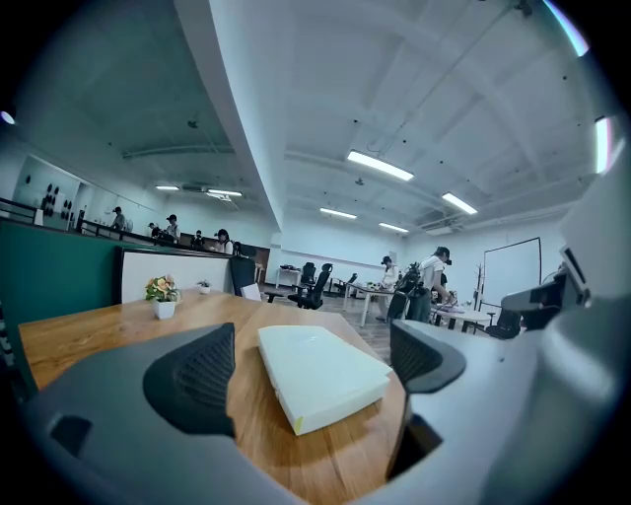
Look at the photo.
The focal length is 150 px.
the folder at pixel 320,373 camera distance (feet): 0.8
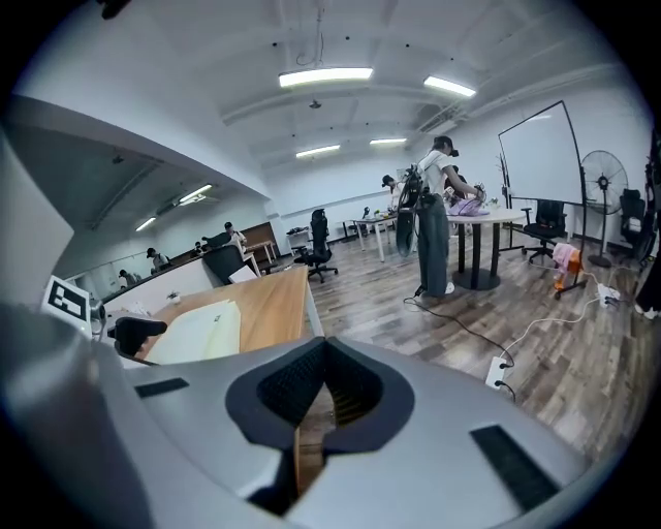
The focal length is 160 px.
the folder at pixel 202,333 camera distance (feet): 0.8
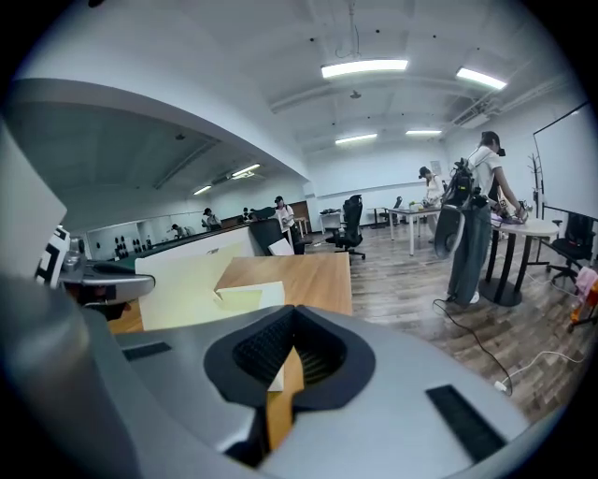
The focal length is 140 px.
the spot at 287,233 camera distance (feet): 9.9
